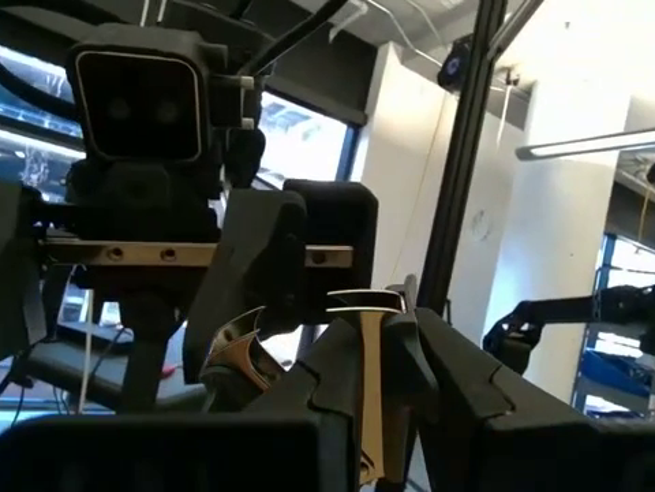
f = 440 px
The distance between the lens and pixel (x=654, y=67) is 9 ft.
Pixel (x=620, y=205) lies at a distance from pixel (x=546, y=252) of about 7 ft.
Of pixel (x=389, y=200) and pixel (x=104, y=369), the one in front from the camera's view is pixel (x=104, y=369).
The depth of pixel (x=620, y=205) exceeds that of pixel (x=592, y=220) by 5 ft.
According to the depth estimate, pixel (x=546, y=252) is 10 ft from the camera.
